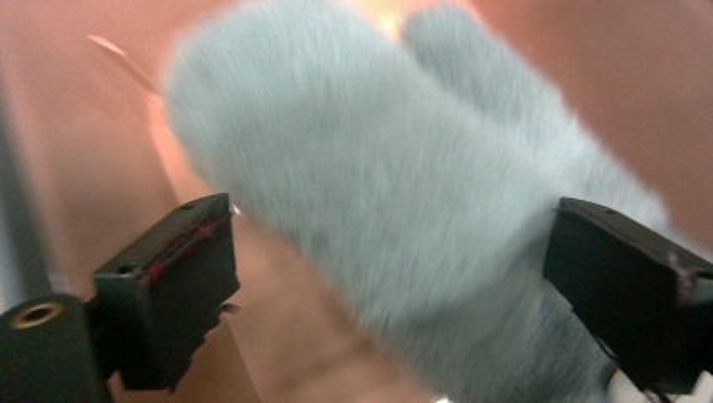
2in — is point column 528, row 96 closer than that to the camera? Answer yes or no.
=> no
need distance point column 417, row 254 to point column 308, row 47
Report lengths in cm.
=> Approximately 6cm.
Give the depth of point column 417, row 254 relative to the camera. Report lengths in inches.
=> Around 3in.
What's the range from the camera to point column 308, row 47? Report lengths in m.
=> I'd say 0.10m.
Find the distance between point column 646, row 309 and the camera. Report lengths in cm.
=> Depth: 6cm.
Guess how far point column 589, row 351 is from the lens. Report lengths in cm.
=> Around 9cm.
